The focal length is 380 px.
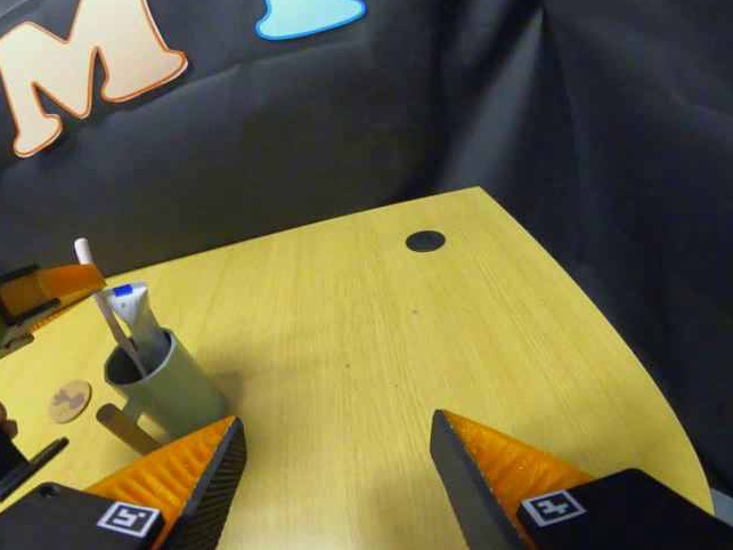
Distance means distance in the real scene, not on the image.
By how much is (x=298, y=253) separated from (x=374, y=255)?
0.407 feet

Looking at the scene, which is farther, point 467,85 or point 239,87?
point 467,85

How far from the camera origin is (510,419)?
0.253 meters

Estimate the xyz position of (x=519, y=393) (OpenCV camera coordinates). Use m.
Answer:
(0.128, 0.110, 0.272)

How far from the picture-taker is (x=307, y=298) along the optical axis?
1.461 feet

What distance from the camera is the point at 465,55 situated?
0.476 m

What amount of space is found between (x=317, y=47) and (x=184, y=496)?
0.572 metres

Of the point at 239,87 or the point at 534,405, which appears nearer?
the point at 534,405

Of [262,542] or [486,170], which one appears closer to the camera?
[262,542]

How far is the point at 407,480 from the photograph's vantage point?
229 millimetres

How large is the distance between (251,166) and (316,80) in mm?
183

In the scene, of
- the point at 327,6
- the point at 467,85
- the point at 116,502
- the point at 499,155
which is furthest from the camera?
the point at 499,155

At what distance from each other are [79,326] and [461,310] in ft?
2.017

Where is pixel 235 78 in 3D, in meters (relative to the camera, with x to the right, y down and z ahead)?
(-0.186, -0.329, 0.441)

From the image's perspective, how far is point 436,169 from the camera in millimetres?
598

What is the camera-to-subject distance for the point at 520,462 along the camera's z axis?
3.94 inches

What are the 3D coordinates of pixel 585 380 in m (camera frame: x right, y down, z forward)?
(0.189, 0.101, 0.261)

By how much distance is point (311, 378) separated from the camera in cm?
33.5

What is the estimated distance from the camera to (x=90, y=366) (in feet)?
1.309

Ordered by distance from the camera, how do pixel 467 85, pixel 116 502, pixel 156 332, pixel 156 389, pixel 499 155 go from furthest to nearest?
pixel 499 155 → pixel 467 85 → pixel 156 332 → pixel 156 389 → pixel 116 502

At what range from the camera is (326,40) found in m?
0.428

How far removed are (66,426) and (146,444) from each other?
21.4cm

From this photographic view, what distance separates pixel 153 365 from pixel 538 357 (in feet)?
1.123
